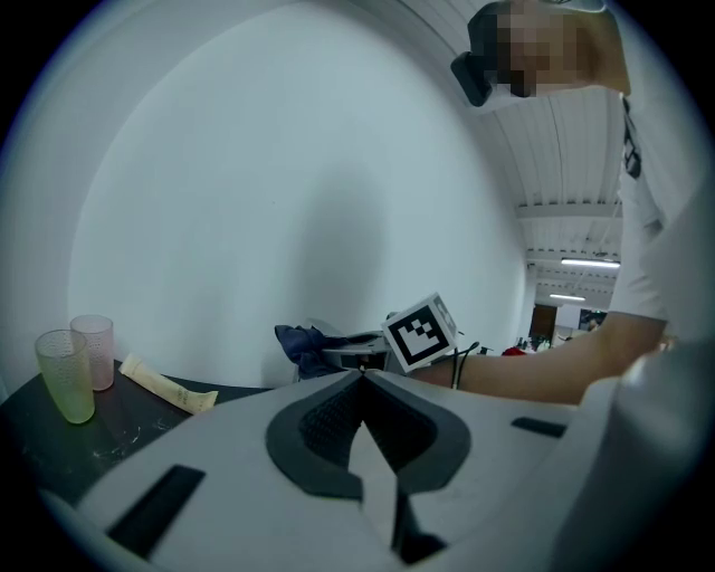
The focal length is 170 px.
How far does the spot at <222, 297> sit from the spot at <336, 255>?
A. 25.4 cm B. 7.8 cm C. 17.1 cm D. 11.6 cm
A
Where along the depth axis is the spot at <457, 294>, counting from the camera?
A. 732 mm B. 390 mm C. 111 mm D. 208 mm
A
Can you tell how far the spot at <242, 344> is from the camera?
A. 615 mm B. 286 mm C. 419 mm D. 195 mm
B
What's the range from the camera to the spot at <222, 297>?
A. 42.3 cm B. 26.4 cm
B
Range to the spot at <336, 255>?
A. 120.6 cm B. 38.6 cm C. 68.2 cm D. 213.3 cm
B
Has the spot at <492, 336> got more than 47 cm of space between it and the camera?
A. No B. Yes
B
